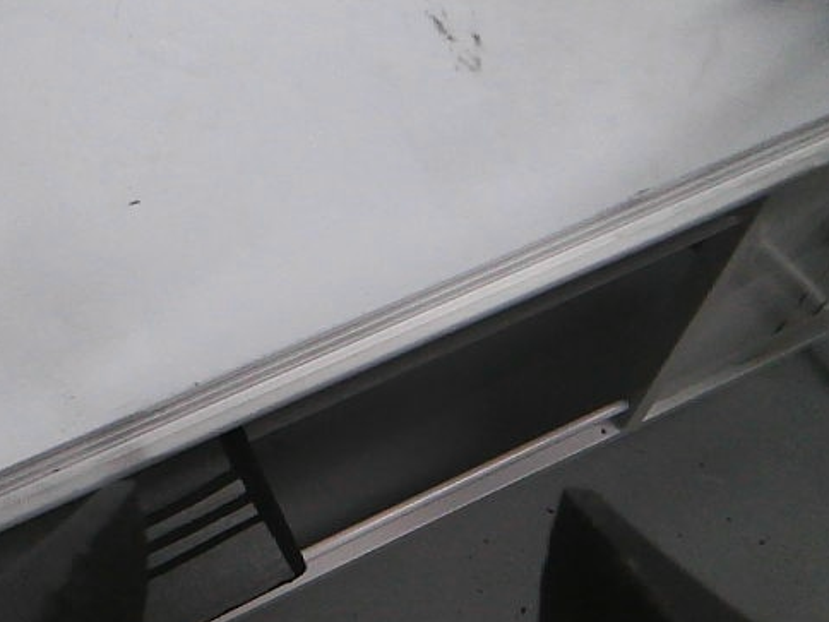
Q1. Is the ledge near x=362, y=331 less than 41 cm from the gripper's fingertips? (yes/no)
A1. yes

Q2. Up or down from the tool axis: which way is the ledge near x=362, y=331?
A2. down

